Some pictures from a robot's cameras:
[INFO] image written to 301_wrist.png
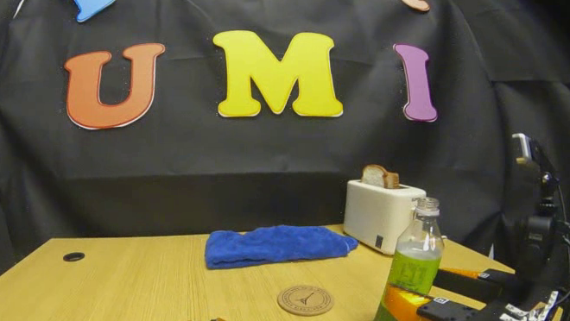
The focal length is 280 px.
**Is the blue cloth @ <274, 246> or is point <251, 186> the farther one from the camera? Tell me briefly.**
Point <251, 186> is farther.

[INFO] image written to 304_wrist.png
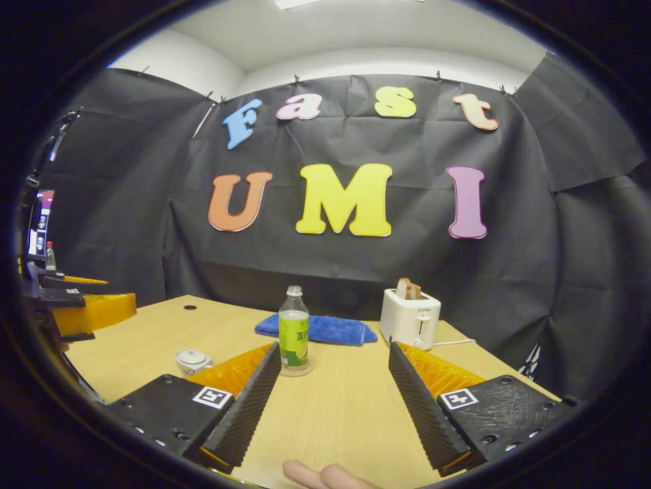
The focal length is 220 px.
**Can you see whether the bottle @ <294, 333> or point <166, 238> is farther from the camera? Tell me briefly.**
The farther one is point <166, 238>.

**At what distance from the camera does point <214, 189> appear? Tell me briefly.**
The camera is 106.1 centimeters from point <214, 189>.

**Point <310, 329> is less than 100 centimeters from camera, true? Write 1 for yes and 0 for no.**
1

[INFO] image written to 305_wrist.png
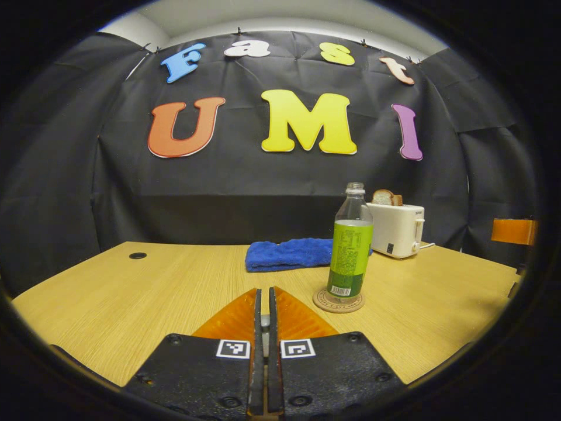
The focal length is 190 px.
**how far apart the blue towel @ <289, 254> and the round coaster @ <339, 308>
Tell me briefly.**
That's roughly 22.1 centimeters.

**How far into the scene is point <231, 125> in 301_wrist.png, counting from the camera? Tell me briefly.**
About 70.3 centimeters.

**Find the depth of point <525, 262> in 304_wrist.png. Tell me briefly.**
Point <525, 262> in 304_wrist.png sits about 55.3 centimeters away.

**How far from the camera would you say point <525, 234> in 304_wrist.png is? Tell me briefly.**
Approximately 56.3 centimeters.

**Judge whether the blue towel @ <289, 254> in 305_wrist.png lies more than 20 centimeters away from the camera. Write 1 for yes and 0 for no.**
1

